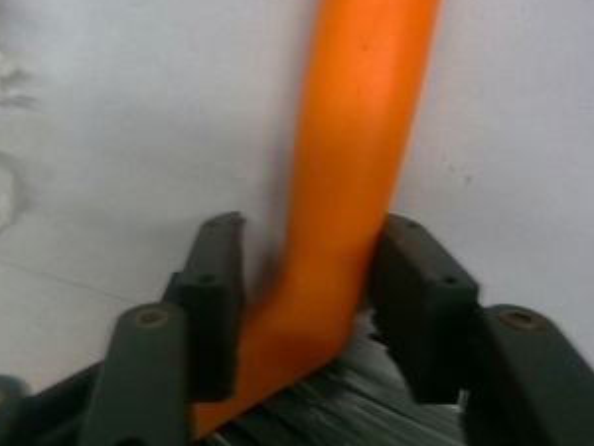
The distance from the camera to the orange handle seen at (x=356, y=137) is 0.078 m.
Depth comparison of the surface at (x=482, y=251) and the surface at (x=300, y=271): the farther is the surface at (x=482, y=251).
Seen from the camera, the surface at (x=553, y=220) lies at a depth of 0.111 m.
